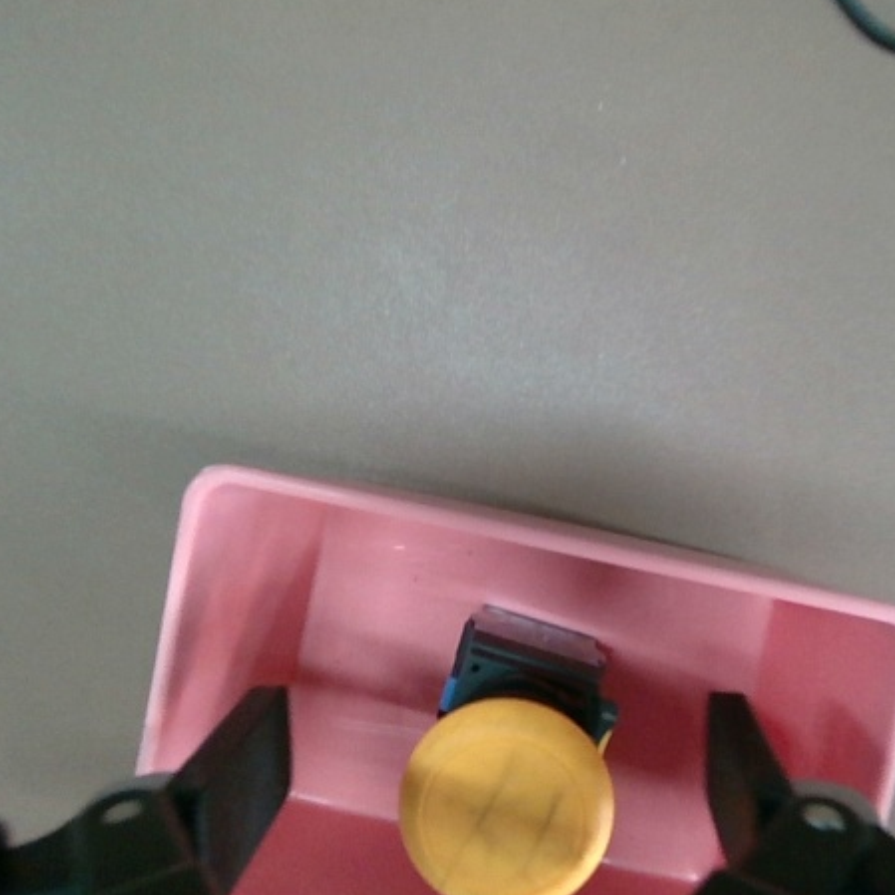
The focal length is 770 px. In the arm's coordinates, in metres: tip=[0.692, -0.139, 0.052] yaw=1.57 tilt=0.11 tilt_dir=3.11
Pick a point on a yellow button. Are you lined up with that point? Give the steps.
Yellow button: pixel (509, 814)
Where the gripper would land: (504, 716)
Offset right in the image: about 0.002 m
Offset up in the image: about -0.008 m
Image right, in the arm's axes = (cos(yaw), sin(yaw)) = (cos(1.57), sin(1.57)) = (0.001, 1.000)
Image up, in the arm's axes = (-sin(yaw), cos(yaw)) = (-1.000, 0.001)
Move = offset right * image right + offset up * image up = 0.002 * (0.001, 1.000) + (-0.008) * (-1.000, 0.001) = (0.008, 0.002) m
Goal = tip + move = (0.692, -0.139) + (0.008, 0.002) = (0.700, -0.137) m
Length of the move = sqrt(0.008^2 + 0.002^2) = 0.008 m
Lined up (within 0.02 m)? 0.008 < 0.02, so yes
